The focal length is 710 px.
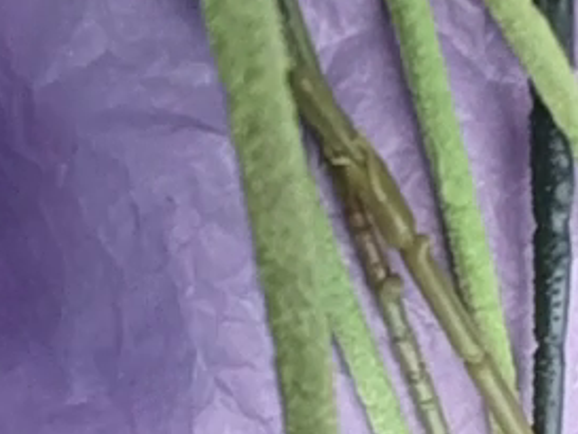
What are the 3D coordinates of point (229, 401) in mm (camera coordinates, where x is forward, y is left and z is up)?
(134, 11, -35)

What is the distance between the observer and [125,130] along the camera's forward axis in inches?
4.82

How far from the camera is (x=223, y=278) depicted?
0.428 ft

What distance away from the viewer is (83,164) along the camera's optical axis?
0.121 meters

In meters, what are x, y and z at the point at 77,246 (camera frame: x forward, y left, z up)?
(0.123, 0.038, -0.005)

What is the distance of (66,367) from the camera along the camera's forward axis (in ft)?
0.413

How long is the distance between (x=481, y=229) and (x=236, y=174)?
1.89 inches

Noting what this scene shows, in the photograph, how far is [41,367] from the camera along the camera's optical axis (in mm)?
125

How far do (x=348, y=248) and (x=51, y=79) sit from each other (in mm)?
63

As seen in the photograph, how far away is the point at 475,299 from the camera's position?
138 millimetres

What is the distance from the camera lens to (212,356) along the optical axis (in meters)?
0.132

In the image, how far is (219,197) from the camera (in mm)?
128

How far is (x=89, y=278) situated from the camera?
12.5 centimetres

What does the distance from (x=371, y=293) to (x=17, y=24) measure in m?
0.083

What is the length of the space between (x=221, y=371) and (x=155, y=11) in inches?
2.64

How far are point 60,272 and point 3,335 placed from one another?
17 mm

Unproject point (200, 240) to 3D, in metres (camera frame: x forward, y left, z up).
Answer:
(0.128, 0.016, -0.004)

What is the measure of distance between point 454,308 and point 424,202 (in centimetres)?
2.2

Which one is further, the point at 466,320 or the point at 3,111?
the point at 466,320
